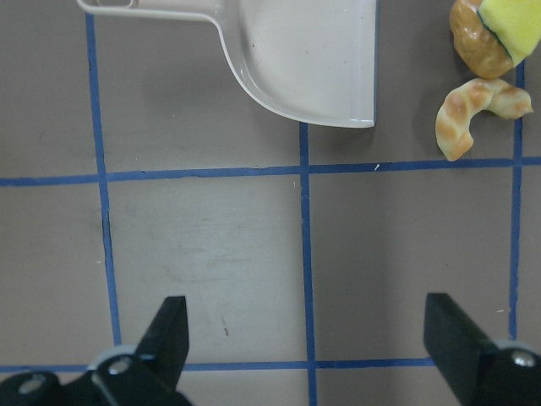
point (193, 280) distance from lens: 0.47 meters
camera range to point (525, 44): 0.38 meters
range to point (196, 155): 0.46 meters
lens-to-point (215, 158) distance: 0.45 meters
